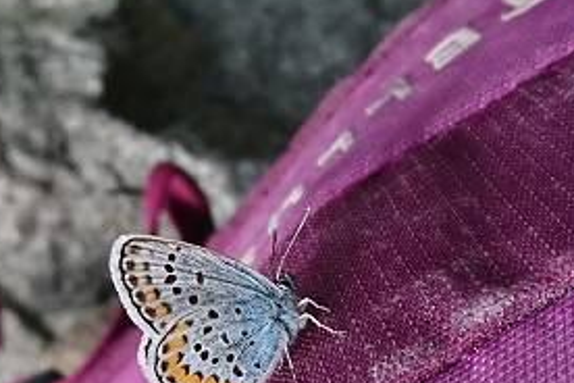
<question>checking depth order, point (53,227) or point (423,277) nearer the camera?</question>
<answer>The nearer one is point (423,277).</answer>
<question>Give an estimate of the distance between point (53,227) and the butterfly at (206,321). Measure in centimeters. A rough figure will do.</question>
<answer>It's about 9 centimetres.</answer>
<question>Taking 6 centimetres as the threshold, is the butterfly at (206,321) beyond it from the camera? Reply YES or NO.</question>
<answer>YES</answer>
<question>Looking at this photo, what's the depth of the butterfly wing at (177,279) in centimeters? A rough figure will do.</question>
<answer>Roughly 14 centimetres from the viewpoint.</answer>
